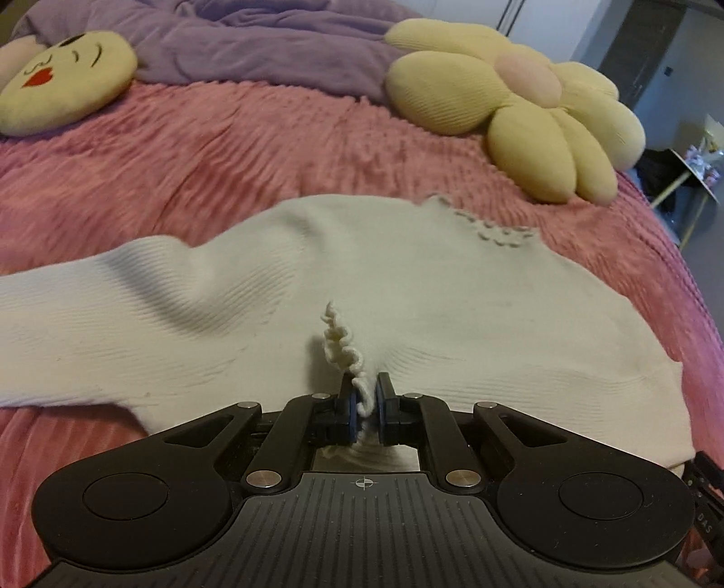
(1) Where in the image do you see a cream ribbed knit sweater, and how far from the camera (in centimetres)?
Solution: column 407, row 290, 22.0 cm
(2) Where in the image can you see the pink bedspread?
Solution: column 204, row 154
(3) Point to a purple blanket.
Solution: column 254, row 50
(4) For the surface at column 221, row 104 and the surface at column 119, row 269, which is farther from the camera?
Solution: surface at column 221, row 104
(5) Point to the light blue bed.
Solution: Not in this picture
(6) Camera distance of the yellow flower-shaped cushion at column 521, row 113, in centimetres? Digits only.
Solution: 40.8
